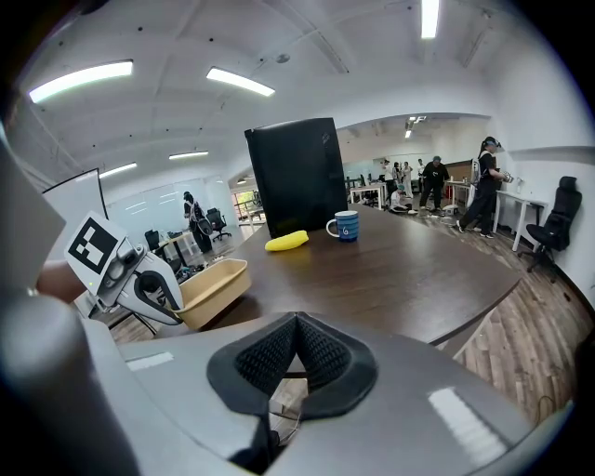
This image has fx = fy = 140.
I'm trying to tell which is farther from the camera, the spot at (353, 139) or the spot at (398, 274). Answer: The spot at (353, 139)
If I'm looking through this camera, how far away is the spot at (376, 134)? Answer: 3683 millimetres
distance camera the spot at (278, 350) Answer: 74 millimetres
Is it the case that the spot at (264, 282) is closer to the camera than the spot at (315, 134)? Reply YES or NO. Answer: YES
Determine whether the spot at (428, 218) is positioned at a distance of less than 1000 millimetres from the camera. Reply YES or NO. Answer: NO
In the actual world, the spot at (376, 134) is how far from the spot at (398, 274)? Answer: 5495 millimetres
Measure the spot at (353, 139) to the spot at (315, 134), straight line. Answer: 4641 millimetres
